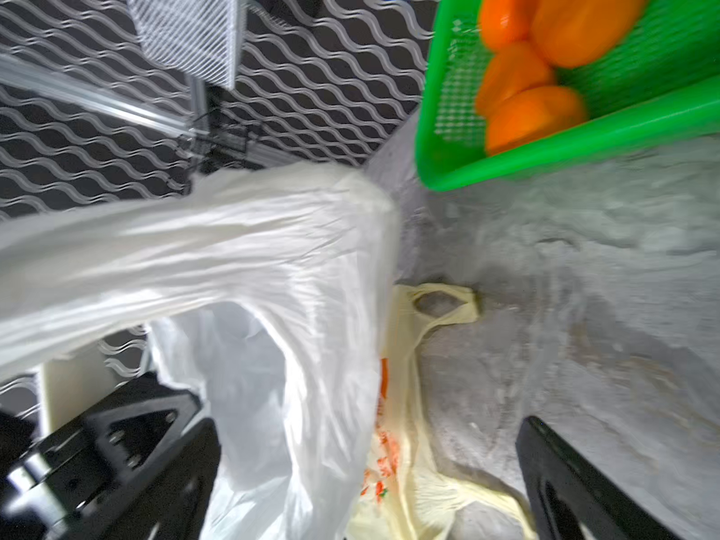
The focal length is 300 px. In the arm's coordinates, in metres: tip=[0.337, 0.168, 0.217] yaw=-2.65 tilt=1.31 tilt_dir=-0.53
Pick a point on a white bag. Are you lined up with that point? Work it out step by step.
White bag: at (278, 242)
Going straight down, the gripper lands at: (690, 443)
Error right in the picture: about -0.063 m
Error up in the picture: about 0.095 m
Picture right, in the arm's axes = (cos(yaw), sin(yaw)) = (cos(-2.65), sin(-2.65)) = (-0.882, -0.472)
Picture up, in the arm's axes = (-sin(yaw), cos(yaw)) = (0.472, -0.882)
Move = error right * picture right + error up * picture up = -0.063 * (-0.882, -0.472) + 0.095 * (0.472, -0.882) = (0.100, -0.054) m
Target = tip + move = (0.337, 0.168) + (0.100, -0.054) = (0.437, 0.114) m
Distance to move = sqrt(0.100^2 + (-0.054)^2) = 0.114 m
Lined up (within 0.02 m)? 0.114 >= 0.02, so no
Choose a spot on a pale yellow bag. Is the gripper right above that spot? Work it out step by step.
Pale yellow bag: at (410, 501)
Going straight down, the gripper lands at: (690, 443)
Error right in the picture: about -0.275 m
Error up in the picture: about -0.056 m
Picture right, in the arm's axes = (cos(yaw), sin(yaw)) = (cos(-2.65), sin(-2.65)) = (-0.882, -0.472)
Picture up, in the arm's axes = (-sin(yaw), cos(yaw)) = (0.472, -0.882)
Move = error right * picture right + error up * picture up = -0.275 * (-0.882, -0.472) + (-0.056) * (0.472, -0.882) = (0.216, 0.179) m
Target = tip + move = (0.337, 0.168) + (0.216, 0.179) = (0.553, 0.347) m
Distance to move = sqrt(0.216^2 + 0.179^2) = 0.281 m
Lined up (within 0.02 m)? 0.281 >= 0.02, so no
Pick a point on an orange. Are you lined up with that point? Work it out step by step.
Orange: at (545, 109)
Going straight down, the gripper lands at: (690, 443)
Error right in the picture: about 0.023 m, after correcting for the viewing angle (in raw pixels, the point is left of the landing spot)
Error up in the picture: about 0.209 m
Picture right, in the arm's axes = (cos(yaw), sin(yaw)) = (cos(-2.65), sin(-2.65)) = (-0.882, -0.472)
Picture up, in the arm's axes = (-sin(yaw), cos(yaw)) = (0.472, -0.882)
Move = error right * picture right + error up * picture up = 0.023 * (-0.882, -0.472) + 0.209 * (0.472, -0.882) = (0.078, -0.195) m
Target = tip + move = (0.337, 0.168) + (0.078, -0.195) = (0.415, -0.027) m
Distance to move = sqrt(0.078^2 + (-0.195)^2) = 0.210 m
Lined up (within 0.02 m)? 0.210 >= 0.02, so no
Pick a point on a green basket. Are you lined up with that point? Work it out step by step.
Green basket: at (713, 64)
Going straight down, the gripper lands at: (690, 443)
Error right in the picture: about 0.095 m
Error up in the picture: about 0.195 m
Picture right, in the arm's axes = (cos(yaw), sin(yaw)) = (cos(-2.65), sin(-2.65)) = (-0.882, -0.472)
Picture up, in the arm's axes = (-sin(yaw), cos(yaw)) = (0.472, -0.882)
Move = error right * picture right + error up * picture up = 0.095 * (-0.882, -0.472) + 0.195 * (0.472, -0.882) = (0.008, -0.217) m
Target = tip + move = (0.337, 0.168) + (0.008, -0.217) = (0.345, -0.049) m
Distance to move = sqrt(0.008^2 + (-0.217)^2) = 0.217 m
Lined up (within 0.02 m)? 0.217 >= 0.02, so no
